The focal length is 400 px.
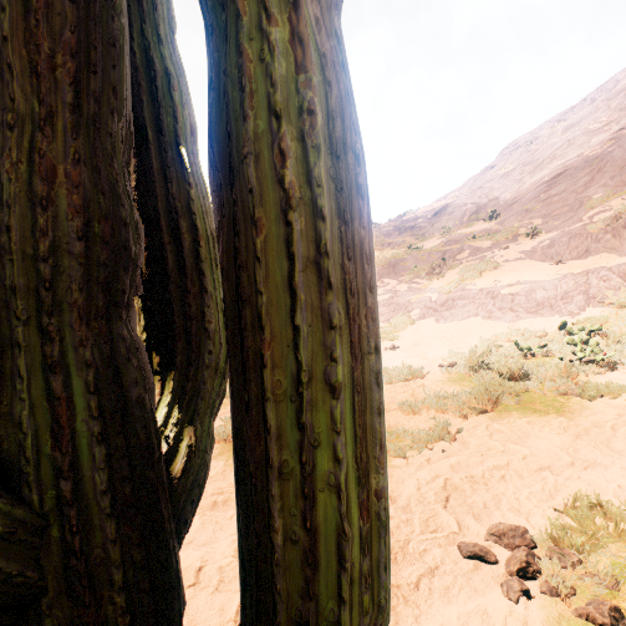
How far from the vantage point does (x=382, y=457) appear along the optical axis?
0.93 m

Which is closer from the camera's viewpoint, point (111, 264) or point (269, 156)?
point (269, 156)

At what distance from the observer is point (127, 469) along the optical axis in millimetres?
1019

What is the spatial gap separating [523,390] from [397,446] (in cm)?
249

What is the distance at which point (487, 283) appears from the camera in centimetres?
1387

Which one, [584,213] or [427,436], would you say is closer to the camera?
[427,436]

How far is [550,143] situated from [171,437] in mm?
35126

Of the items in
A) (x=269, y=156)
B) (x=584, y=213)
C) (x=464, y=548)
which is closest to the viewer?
(x=269, y=156)

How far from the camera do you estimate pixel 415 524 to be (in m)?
2.56

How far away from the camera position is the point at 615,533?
217 cm

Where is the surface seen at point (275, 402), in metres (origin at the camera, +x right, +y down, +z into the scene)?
(-0.08, 0.19, 0.85)

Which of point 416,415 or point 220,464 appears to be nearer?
point 220,464

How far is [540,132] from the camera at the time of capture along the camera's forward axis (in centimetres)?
3653

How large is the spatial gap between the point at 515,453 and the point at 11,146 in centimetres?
391

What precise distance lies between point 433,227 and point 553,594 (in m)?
31.4

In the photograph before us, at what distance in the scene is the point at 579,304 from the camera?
10669mm

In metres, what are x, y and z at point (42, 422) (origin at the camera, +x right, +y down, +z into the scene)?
(-0.61, 0.25, 0.91)

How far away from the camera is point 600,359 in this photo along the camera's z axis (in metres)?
5.96

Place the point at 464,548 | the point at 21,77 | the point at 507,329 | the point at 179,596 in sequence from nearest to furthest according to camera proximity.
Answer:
the point at 21,77 → the point at 179,596 → the point at 464,548 → the point at 507,329

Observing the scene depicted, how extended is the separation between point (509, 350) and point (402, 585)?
7128 millimetres

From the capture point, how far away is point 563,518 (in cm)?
240

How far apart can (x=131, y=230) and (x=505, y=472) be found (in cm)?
318

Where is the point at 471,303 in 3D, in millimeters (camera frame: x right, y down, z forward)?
(5340, -305, 13360)
